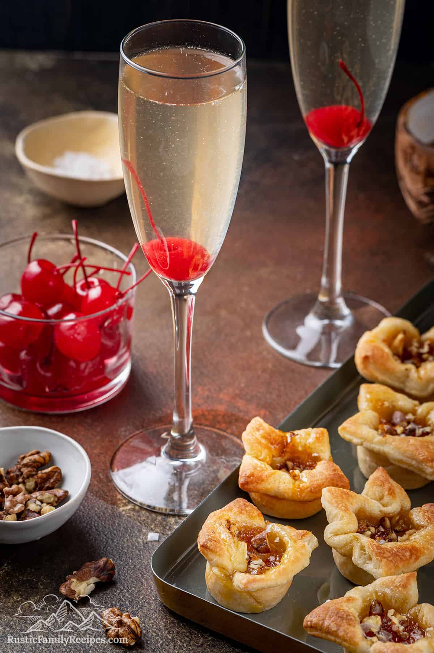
Quick check: the maraschino cherry at (40, 279) wider than 4 cm? no
Does the white ceramic bowl at (72, 139) surpass 18 cm in width? no
Guess the length of the tall champagne flute at (181, 224). I'd say 20.6 cm.
Which one is deeper in the image, the maraschino cherry at (40, 279) or the tall champagne flute at (181, 224)? The maraschino cherry is farther.
What distance separates the white ceramic bowl at (72, 139) from the camera? Approximately 85.8 cm.
